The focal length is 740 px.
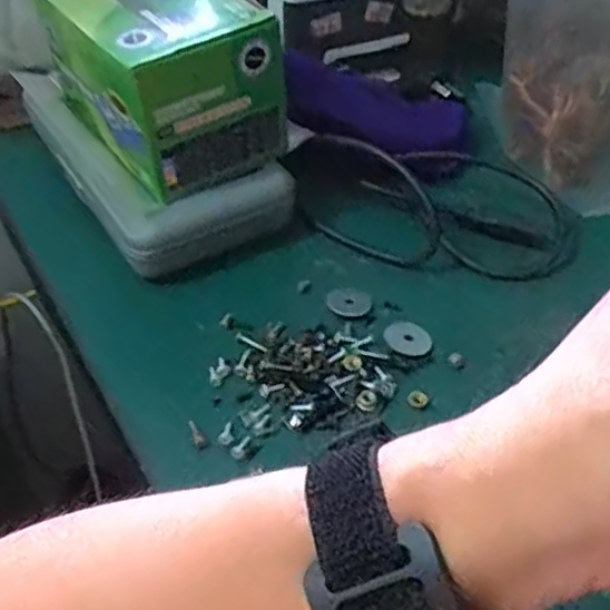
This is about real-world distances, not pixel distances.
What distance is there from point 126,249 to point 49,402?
2.287ft

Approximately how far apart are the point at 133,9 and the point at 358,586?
41.0 cm

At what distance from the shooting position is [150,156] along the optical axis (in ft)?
1.51

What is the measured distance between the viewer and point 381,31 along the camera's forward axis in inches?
25.91

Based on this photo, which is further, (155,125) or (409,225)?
(409,225)

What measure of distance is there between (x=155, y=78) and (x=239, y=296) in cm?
30.6

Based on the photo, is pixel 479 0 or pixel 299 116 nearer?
pixel 299 116

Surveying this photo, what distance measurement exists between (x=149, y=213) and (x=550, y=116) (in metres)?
0.32

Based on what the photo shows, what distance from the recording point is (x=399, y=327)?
457 mm

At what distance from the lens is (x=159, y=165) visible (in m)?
0.46

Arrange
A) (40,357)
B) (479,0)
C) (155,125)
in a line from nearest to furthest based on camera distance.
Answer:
(155,125) < (479,0) < (40,357)

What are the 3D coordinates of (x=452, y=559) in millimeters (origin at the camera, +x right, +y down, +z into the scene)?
(34, 59, 173)

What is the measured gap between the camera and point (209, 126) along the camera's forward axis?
18.26 inches

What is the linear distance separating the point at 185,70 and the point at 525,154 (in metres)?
0.30

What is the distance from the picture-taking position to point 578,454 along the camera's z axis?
6.34 inches

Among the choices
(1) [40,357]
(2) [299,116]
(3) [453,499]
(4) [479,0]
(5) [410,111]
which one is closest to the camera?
(3) [453,499]

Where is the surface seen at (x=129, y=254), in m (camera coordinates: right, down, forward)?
(-0.113, -0.033, 0.472)

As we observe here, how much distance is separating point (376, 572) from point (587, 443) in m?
0.06

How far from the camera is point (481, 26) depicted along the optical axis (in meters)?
0.79

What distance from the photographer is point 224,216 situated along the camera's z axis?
1.603ft

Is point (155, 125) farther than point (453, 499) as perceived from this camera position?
Yes

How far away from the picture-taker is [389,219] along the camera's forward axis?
0.55 meters

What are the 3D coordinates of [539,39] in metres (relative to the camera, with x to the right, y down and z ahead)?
(0.192, -0.217, 0.603)
